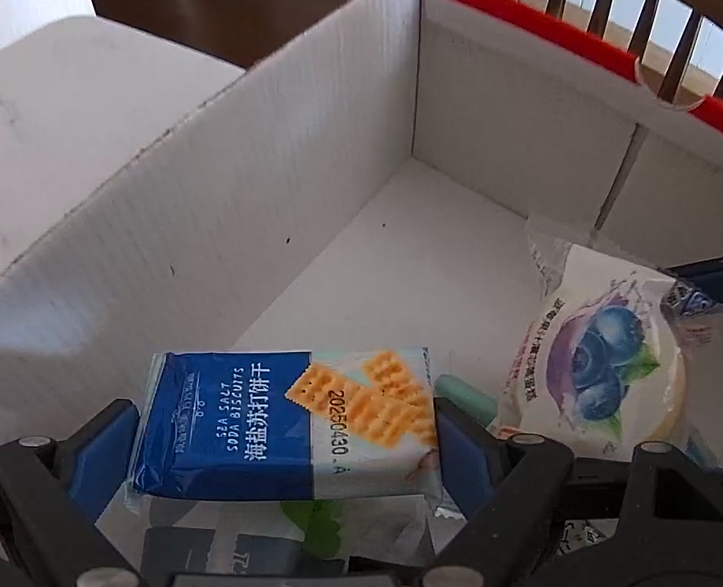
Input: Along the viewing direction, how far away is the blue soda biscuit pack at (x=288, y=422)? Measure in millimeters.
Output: 136
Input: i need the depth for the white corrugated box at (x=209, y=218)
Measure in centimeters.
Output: 17.9
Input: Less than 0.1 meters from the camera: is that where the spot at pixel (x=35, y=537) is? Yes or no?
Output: Yes.
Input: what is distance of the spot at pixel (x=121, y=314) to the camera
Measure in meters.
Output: 0.165
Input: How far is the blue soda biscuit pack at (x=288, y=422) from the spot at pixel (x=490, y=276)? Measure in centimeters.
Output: 14.2
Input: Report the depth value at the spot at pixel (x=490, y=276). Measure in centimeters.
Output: 25.2
